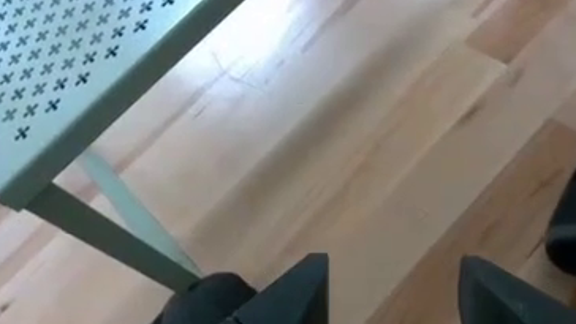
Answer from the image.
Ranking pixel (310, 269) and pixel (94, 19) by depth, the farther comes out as pixel (94, 19).
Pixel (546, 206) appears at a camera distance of 11in.
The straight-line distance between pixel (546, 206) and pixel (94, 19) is 10in.
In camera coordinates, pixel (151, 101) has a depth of 17in.
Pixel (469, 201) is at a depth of 11in.
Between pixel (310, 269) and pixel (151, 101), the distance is 14in.
